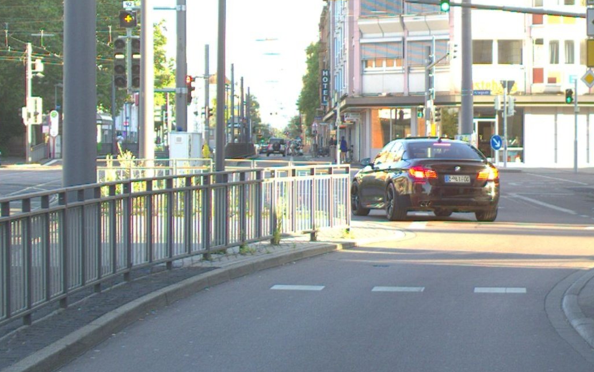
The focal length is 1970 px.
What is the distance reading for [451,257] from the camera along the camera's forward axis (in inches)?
957

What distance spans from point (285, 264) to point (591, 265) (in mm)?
3744

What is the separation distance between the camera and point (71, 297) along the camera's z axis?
1557 centimetres

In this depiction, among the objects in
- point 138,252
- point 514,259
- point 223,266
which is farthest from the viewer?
point 514,259

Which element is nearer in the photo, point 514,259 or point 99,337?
point 99,337

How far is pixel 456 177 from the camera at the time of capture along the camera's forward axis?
109 feet

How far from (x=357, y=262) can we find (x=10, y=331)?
403 inches

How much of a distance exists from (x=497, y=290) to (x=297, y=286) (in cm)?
200

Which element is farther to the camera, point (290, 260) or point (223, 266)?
point (290, 260)

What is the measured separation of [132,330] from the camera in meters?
15.1

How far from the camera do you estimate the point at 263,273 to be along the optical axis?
21.2m

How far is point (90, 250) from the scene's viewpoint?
16.2 metres

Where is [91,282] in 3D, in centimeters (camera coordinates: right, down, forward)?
(-169, 79, 1628)

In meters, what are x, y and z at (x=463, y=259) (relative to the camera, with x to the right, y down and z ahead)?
(2.02, 0.88, 23.85)

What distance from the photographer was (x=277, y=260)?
2191cm

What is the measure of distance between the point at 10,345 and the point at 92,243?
3.05m

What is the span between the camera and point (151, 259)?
18926mm

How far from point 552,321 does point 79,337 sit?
15.0ft

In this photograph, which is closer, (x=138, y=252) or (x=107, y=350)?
(x=107, y=350)

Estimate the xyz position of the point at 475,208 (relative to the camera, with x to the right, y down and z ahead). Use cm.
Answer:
(306, 38, 3386)

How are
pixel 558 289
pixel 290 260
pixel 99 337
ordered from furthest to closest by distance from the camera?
pixel 290 260
pixel 558 289
pixel 99 337

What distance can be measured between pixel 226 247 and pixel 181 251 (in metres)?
1.82

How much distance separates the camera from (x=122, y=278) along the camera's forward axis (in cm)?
1769
